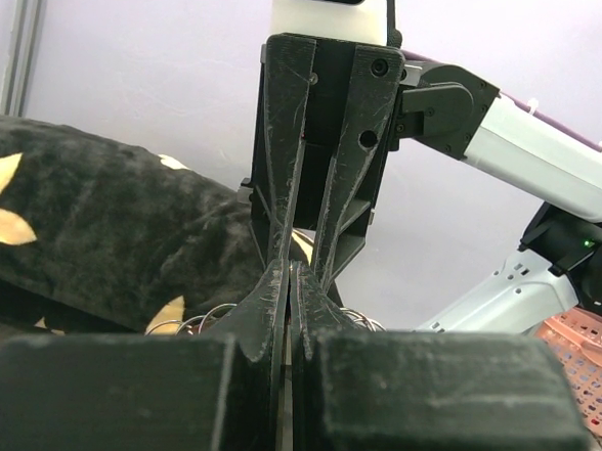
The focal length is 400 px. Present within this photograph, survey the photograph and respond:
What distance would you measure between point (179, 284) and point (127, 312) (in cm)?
6.1

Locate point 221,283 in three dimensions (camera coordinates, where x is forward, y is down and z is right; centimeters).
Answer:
(44.6, 6.5, -8.8)

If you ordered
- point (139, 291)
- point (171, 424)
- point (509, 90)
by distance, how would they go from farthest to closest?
point (509, 90) > point (139, 291) > point (171, 424)

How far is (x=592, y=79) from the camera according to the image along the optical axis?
1.975 ft

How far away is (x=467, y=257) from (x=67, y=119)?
0.787 metres

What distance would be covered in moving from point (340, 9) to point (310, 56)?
0.031 meters

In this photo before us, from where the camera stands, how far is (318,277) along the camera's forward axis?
0.526 ft

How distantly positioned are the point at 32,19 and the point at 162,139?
30.5 cm

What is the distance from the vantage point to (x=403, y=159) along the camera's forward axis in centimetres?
68.4

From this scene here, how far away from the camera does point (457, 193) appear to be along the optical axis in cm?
68.8

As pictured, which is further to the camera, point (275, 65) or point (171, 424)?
point (275, 65)

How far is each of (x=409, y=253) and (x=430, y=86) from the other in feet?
1.623

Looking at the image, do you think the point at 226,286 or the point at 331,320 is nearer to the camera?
the point at 331,320

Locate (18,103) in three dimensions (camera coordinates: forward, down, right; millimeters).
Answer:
(742, -231, -536)

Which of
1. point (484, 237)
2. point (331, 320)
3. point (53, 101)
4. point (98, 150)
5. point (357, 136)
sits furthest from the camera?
point (53, 101)

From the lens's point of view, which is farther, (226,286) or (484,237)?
(484,237)

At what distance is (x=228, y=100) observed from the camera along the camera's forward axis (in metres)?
0.699

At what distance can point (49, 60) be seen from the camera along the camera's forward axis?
725 mm

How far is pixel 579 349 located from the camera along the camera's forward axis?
0.753 meters

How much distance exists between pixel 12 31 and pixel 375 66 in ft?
2.613

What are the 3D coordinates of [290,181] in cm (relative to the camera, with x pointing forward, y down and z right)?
(17.5, -1.9, -0.5)

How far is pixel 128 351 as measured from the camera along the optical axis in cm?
3.3

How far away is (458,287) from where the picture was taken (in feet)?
2.402
